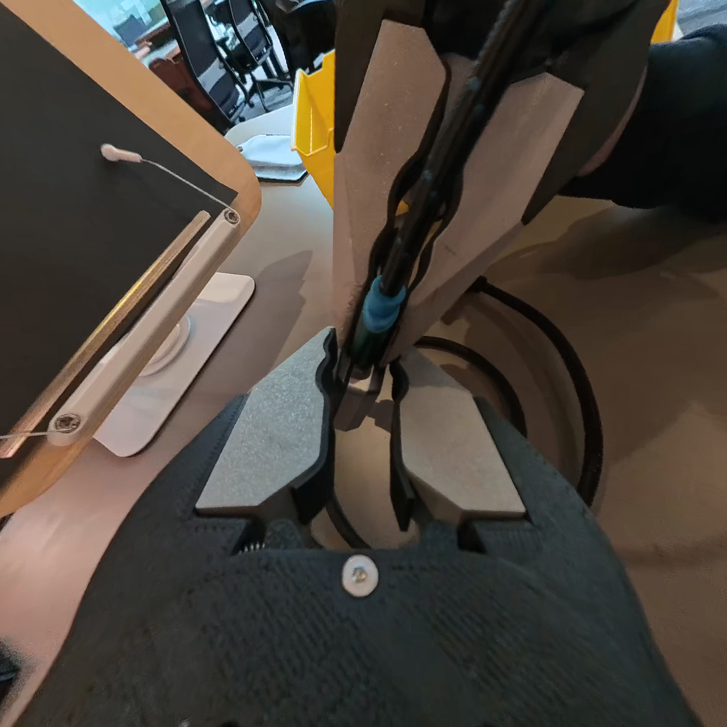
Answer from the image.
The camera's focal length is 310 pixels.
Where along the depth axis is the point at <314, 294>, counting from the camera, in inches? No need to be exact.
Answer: 12 in.
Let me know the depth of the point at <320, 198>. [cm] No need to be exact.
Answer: 41 cm.
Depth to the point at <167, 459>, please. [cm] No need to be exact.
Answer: 27 cm.
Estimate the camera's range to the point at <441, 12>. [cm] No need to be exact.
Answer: 9 cm.
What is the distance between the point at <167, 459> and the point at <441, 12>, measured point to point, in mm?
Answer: 326 mm.
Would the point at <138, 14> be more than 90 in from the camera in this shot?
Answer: Yep.
